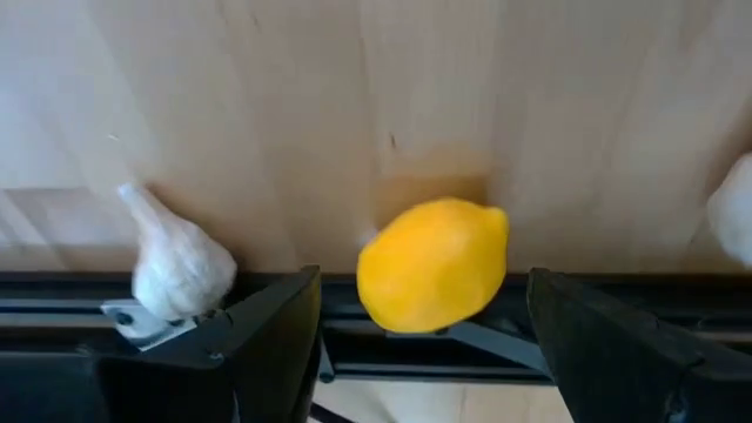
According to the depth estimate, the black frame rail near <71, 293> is 20 cm from the camera.
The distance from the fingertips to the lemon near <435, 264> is 3 cm.
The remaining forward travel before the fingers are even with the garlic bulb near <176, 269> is 5 cm.
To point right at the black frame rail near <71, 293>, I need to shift 18 cm left and 5 cm down.
